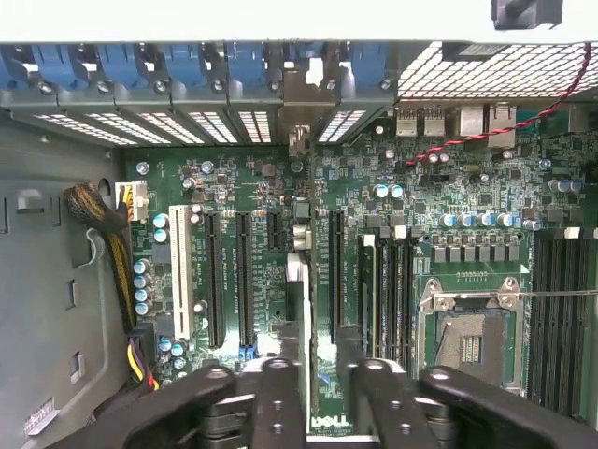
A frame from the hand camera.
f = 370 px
### If you stretched a string from the bare CPU socket located at x=467, y=333 straight to the spot at pixel x=93, y=138, how long would it be?
Roughly 265 millimeters

### Looking at this photo, what's the depth of the bare CPU socket located at x=467, y=333?
Roughly 256 millimeters

### What is the distance between the spot at pixel x=56, y=310 and the spot at pixel x=533, y=368, measured point to point?
Roughly 304 millimeters

### Determine whether the spot at pixel x=533, y=368 is positioned at a distance of less than 400 millimeters from the camera.
Yes

